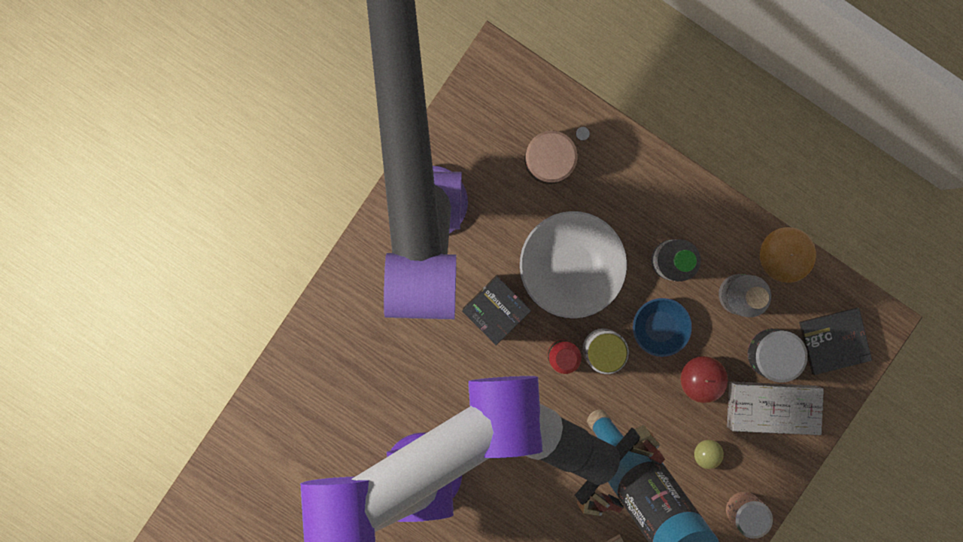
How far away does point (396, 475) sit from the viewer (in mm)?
2774

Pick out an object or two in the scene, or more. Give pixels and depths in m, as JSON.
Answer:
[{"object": "jar", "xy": [606, 351], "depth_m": 3.204}, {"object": "bowl", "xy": [572, 264], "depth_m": 3.323}]

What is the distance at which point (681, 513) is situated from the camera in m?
2.898

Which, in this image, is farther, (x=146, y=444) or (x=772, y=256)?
(x=146, y=444)

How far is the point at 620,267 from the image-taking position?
3.285 meters

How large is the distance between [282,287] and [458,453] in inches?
47.25

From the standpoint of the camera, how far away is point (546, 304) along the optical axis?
3.287 meters

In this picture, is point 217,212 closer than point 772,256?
No

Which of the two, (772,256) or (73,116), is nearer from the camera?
(772,256)

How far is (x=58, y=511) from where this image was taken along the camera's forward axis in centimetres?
393.5

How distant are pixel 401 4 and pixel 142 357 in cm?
129.6

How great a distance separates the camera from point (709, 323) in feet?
10.918

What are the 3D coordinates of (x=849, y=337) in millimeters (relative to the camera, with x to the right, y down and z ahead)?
(542, 98, 3301)

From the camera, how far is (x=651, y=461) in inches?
117.55

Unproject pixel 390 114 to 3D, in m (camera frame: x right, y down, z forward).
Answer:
(-0.113, -0.195, 2.807)

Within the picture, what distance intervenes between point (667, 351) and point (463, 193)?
381 millimetres

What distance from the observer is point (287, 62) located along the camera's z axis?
392.7 cm

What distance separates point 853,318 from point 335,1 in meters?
1.153
